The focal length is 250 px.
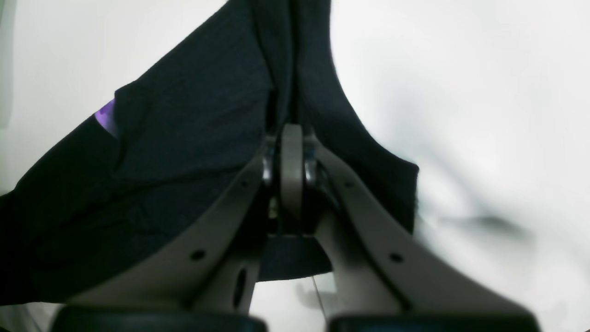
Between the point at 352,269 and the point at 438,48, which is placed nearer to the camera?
the point at 352,269

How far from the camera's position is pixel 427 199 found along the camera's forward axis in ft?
0.523

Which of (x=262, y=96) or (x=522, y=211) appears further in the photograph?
(x=262, y=96)

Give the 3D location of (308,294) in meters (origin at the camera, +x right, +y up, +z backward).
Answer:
(0.010, -0.100, -0.197)

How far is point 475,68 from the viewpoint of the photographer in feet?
0.477

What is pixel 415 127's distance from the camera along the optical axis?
16.0cm

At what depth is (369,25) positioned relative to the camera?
16.9 centimetres

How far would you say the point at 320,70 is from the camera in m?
0.179

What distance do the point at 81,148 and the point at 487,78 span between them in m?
0.386

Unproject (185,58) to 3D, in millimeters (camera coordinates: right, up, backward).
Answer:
(-99, 97, -227)

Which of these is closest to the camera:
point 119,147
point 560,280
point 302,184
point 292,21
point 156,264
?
point 156,264

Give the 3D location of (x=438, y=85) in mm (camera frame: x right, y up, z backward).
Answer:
(87, 50, -154)

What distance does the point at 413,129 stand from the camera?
16.1cm

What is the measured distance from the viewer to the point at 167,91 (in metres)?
0.237

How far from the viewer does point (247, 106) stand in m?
0.193

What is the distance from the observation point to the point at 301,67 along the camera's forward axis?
0.181m

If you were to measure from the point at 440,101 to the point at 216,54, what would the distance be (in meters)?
0.174

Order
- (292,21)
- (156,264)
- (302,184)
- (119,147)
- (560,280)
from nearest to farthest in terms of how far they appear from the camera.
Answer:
(156,264) < (302,184) < (560,280) < (292,21) < (119,147)

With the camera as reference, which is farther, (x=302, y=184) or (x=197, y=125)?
(x=197, y=125)

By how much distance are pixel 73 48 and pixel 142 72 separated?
0.145 m

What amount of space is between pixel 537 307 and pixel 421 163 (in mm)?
101

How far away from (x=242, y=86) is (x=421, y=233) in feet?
0.548

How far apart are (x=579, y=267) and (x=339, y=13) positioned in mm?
206
